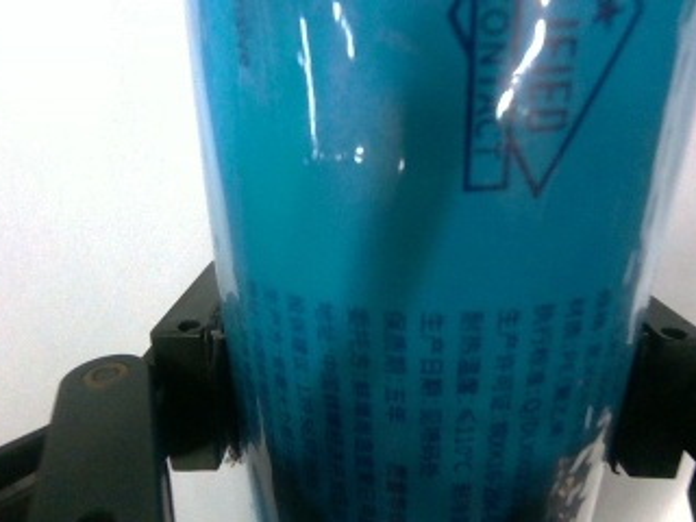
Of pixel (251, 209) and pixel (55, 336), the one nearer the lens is pixel (251, 209).
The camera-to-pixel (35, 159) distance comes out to 10cm.
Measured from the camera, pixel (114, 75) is 10cm away.
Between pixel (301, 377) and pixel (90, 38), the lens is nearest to pixel (301, 377).
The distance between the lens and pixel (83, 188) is 10cm.
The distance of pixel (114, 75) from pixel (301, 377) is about 8cm.
